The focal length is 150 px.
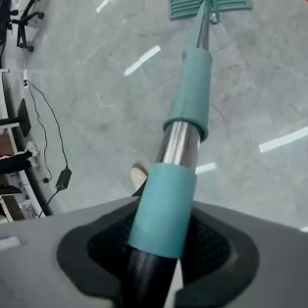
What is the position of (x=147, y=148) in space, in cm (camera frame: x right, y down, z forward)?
(-3.1, -2.5, 70.4)

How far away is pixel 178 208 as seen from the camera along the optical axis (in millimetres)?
83

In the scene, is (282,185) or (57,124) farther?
(57,124)

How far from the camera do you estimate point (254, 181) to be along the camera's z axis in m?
0.518

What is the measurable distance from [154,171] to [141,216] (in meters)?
0.028

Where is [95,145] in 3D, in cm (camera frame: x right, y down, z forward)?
(-36.2, -4.5, 88.3)

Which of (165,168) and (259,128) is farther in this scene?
(259,128)

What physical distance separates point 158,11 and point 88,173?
105.4 centimetres

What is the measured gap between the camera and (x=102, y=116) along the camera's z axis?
0.780m

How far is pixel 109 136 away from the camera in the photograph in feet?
2.633

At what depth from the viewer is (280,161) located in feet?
1.471

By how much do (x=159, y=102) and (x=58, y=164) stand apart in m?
1.139

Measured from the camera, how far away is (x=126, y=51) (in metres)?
0.584

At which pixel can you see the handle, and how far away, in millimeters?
(168,208), 82 millimeters

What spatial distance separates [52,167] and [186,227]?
160.4cm

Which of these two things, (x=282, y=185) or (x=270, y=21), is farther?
(x=282, y=185)

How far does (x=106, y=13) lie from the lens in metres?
0.552

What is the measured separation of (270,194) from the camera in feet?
1.640
